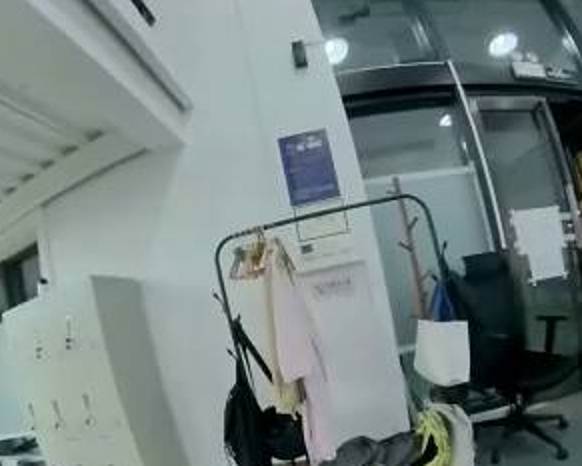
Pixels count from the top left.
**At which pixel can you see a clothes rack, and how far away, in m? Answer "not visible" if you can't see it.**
column 289, row 315, 1.13 meters

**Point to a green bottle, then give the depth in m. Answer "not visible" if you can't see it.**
not visible

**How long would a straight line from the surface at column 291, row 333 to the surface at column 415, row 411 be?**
1.24 meters

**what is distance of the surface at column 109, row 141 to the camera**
2.07 meters

